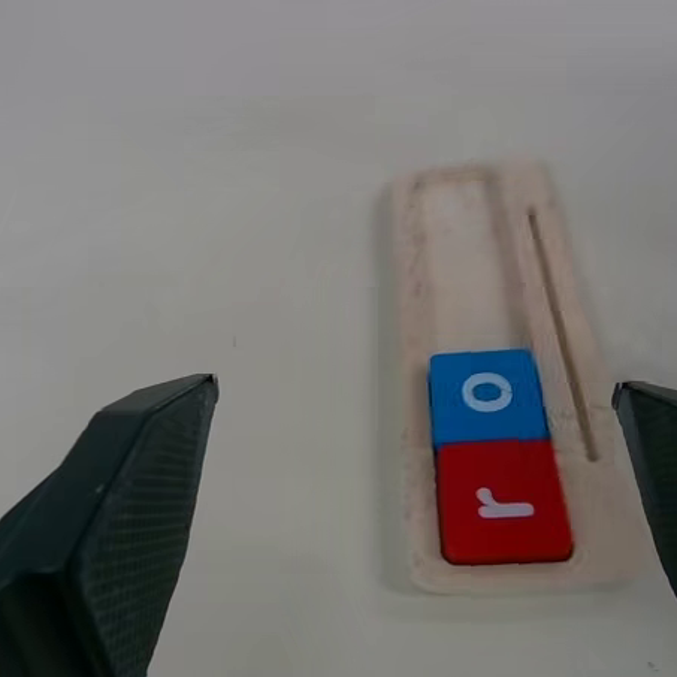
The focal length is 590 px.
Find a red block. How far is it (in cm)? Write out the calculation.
Location: (502, 511)
Edges: (438, 505), (564, 499)
Size in the image = sqrt((564 - 438)^2 + (505 - 499)^2) = 126 px
Actual size: about 3.2 cm
Depth = focal length * actual size / size in the image = 590 * 3.2 / 126 = 15.0 cm
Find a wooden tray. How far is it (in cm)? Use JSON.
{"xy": [483, 262], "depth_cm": 20.4}
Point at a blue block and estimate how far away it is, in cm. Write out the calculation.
Location: (483, 392)
Edges: (430, 401), (539, 392)
Size in the image = sqrt((539 - 430)^2 + (401 - 392)^2) = 109 px
Actual size: about 3.1 cm
Depth = focal length * actual size / size in the image = 590 * 3.1 / 109 = 16.8 cm
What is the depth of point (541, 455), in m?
0.154
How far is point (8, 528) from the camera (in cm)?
6.1
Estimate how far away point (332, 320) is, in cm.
19.6
